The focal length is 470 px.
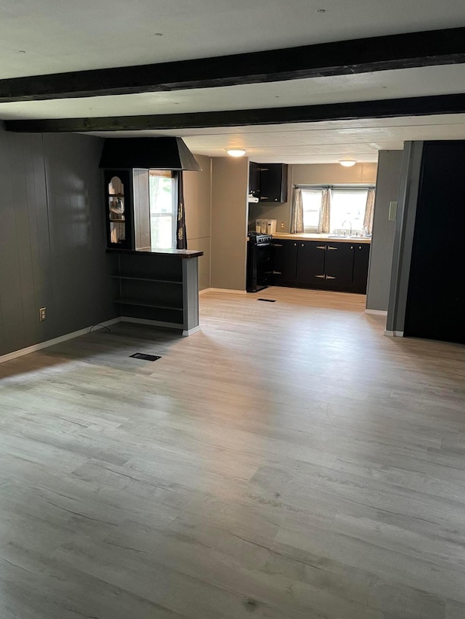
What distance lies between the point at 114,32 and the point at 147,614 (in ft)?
7.92

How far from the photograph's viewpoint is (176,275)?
587 centimetres

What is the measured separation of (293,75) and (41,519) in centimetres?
250

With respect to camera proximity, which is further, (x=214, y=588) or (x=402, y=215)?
(x=402, y=215)

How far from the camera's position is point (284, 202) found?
29.9 ft

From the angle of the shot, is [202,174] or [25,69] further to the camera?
[202,174]

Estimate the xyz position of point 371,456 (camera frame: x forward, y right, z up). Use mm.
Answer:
(3026, 893, -949)

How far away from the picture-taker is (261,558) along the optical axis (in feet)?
6.97

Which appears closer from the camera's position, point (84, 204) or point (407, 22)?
point (407, 22)

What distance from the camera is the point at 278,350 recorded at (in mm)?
5195

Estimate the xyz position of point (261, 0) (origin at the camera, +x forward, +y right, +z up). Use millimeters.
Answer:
(1679, 102, 1101)

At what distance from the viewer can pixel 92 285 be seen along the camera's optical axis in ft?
18.8

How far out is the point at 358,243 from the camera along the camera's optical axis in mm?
8117

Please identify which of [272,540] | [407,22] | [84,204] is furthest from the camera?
[84,204]

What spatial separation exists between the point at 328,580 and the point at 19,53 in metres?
2.92

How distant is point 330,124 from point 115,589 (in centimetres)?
383

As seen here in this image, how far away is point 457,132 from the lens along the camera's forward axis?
4632mm

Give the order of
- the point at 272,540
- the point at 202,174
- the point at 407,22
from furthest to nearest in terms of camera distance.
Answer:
the point at 202,174 > the point at 272,540 > the point at 407,22

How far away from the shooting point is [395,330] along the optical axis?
583 centimetres

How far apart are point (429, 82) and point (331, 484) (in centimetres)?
240

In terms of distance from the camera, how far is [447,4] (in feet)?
5.45

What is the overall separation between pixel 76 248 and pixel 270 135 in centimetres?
253

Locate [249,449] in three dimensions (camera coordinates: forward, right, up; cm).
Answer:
(307, 11, -91)
